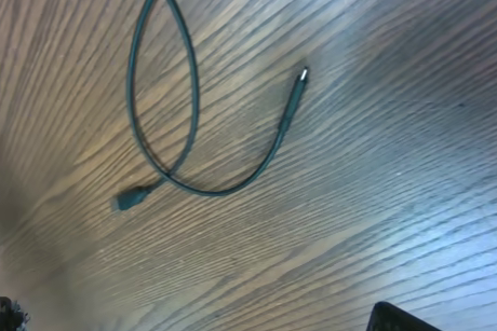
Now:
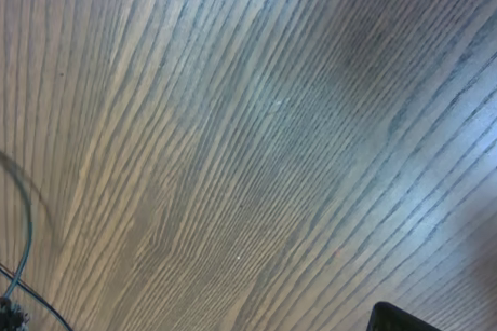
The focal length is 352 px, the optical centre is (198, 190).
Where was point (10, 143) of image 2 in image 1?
out of view
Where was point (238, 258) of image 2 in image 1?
[397, 172]
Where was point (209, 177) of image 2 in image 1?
[449, 44]
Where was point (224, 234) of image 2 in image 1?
[404, 134]
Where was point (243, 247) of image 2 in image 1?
[417, 161]
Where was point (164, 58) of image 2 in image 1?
out of view
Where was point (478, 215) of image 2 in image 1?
out of view
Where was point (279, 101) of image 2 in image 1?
out of view
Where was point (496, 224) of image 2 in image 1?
out of view
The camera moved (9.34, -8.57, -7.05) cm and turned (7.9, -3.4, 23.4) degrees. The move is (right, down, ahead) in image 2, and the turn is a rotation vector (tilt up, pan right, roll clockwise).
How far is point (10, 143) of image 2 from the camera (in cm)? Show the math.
In image 1: out of view, so can't triangulate
Depth by eye ≈ 28.4 cm
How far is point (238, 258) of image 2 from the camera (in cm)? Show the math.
In image 1: (397, 172)
Lens distortion: small
Corrected for the turn = (397, 172) rotated by (-7.9, 3.4, -23.4) degrees = (408, 136)
Disparity in x = 408 - 238 = 170 px
Pixels from centre = 408 - 198 = 210 px
Depth = (focal length * move right - pixels from centre * move ahead) / disparity = (352 * 9.34 - 210 * (-7.05)) / 170 = (3287.68 - (-1480.5)) / 170 = 4768.18 / 170 = 28.0 cm
